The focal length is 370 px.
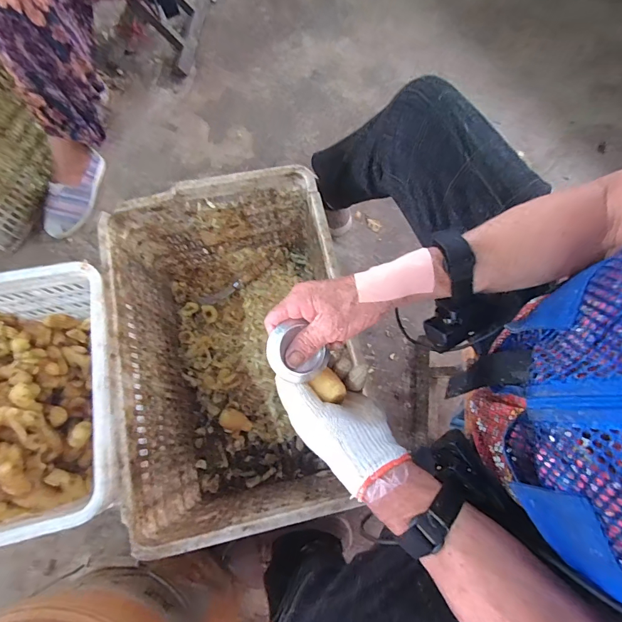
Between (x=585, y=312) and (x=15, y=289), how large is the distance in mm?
736

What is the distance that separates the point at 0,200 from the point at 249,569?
928 mm

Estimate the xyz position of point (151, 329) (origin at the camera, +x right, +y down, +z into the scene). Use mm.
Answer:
(-286, 33, 667)

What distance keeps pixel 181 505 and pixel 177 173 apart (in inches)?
30.00

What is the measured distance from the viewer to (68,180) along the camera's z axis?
2.794ft

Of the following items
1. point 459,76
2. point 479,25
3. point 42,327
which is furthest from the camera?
point 479,25

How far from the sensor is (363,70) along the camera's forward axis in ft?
3.470

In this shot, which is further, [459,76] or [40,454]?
[459,76]

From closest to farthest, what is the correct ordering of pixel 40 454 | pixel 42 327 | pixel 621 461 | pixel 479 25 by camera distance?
pixel 621 461 → pixel 40 454 → pixel 42 327 → pixel 479 25

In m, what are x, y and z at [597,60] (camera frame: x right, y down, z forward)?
(0.815, -0.712, 1.055)

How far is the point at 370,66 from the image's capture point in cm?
105.1

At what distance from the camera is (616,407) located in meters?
0.217

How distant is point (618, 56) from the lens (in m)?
1.064

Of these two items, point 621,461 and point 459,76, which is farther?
point 459,76

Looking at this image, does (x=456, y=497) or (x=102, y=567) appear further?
(x=102, y=567)

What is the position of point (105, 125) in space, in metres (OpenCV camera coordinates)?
(-0.547, -0.494, 0.990)

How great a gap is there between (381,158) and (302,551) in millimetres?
596

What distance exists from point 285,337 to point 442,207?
26.2cm

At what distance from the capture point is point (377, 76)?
3.379ft

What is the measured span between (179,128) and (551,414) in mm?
1059

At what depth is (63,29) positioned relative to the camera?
25.50 inches

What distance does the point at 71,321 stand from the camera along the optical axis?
710 millimetres

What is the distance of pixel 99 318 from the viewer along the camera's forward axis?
0.540 m
